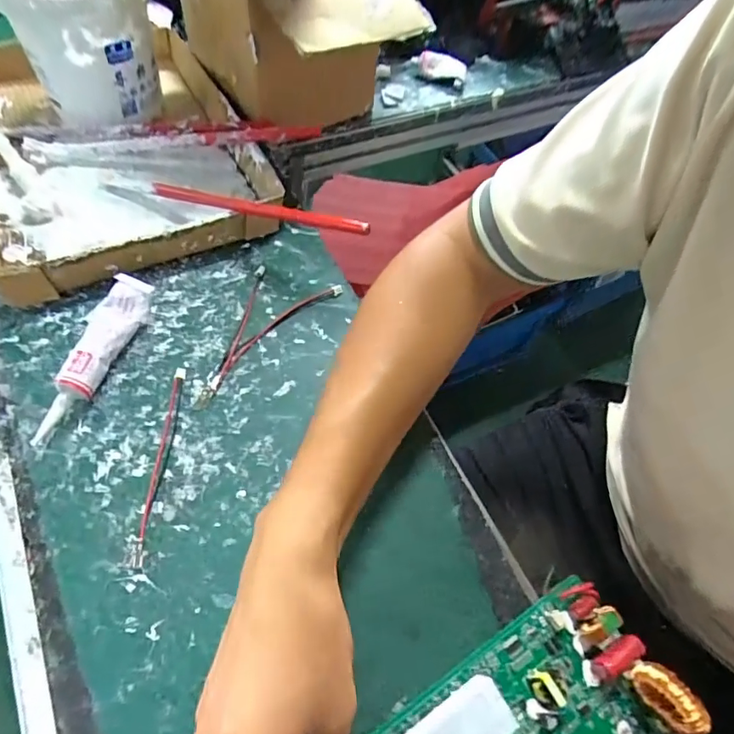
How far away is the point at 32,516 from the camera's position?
30.4 centimetres

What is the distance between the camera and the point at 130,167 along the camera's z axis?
1.574ft

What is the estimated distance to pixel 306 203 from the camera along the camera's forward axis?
0.608 meters

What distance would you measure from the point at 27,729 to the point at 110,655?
0.156 feet

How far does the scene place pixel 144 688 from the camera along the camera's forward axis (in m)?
0.265

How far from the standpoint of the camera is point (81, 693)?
0.260 metres

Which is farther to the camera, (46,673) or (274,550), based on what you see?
(46,673)

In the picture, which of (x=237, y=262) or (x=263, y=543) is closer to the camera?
(x=263, y=543)

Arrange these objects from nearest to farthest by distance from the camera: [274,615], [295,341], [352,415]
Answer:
1. [274,615]
2. [352,415]
3. [295,341]

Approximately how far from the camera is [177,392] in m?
0.353

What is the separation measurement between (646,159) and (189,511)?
330 mm

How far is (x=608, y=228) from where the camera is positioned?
269 mm

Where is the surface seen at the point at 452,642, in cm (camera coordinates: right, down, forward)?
(5.2, 16.7, 29.6)

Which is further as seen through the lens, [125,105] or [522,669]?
[125,105]

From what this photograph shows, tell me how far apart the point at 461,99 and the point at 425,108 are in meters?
0.049

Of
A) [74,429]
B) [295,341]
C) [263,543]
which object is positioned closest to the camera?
[263,543]

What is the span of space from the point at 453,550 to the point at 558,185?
0.233 metres

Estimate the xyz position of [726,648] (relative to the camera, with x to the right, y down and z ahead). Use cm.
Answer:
(29.4, 23.0, 39.9)

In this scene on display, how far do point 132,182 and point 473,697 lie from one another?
1.595 ft

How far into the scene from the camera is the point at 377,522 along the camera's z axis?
32.3cm

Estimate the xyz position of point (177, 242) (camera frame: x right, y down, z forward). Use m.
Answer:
(-0.158, -0.103, 0.405)

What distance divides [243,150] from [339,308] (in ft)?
0.651

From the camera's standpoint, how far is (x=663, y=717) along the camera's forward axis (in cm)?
27.2
